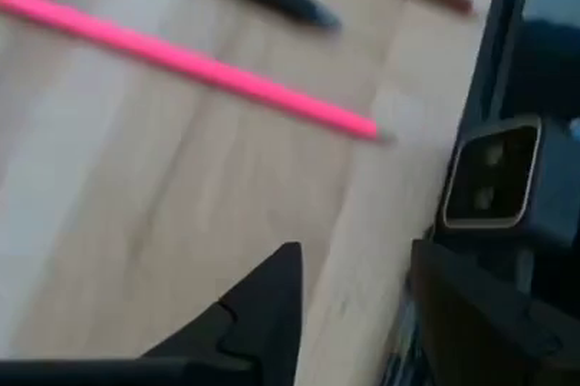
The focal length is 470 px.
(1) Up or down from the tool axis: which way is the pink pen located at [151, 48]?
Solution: Up
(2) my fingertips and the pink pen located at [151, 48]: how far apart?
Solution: Approx. 103 mm
